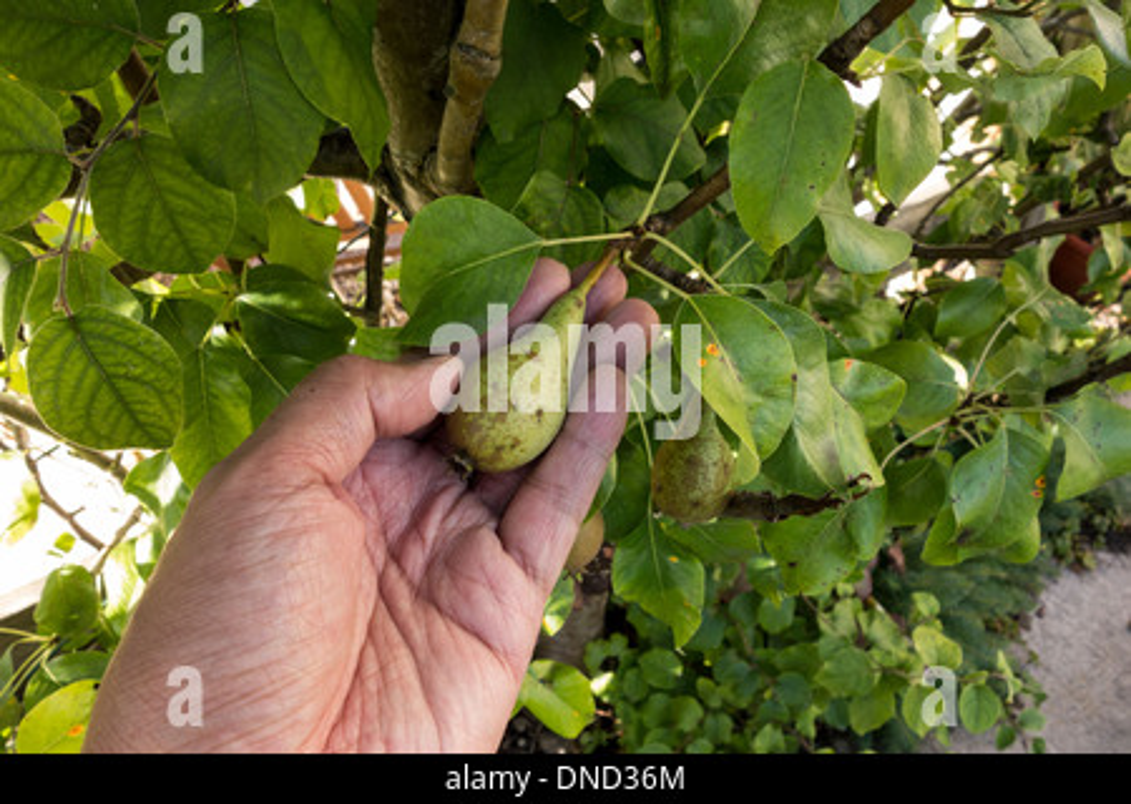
(1) Determine whether the green leaf at [787, 149] is narrower than 0.065m.
(A) No
(B) Yes
Solution: (B) Yes
(2) If I'm looking through this camera, how far away is the green leaf at [787, 149]?
(A) 0.131m
(B) 0.194m
(C) 0.288m
(D) 0.426m
Solution: (C) 0.288m
(3) How long would the green leaf at [787, 149] be if I held it up to a ruler?
(A) 0.029m
(B) 0.062m
(C) 0.042m
Solution: (B) 0.062m
